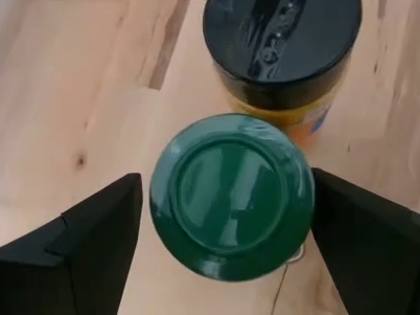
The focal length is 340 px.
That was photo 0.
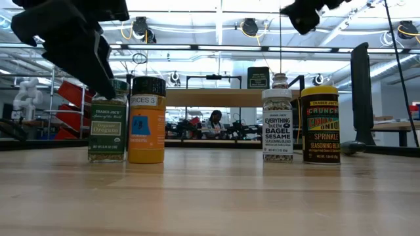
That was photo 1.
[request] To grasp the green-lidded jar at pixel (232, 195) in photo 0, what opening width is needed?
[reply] 4.4 cm
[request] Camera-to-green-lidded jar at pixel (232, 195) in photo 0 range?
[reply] 9.1 cm
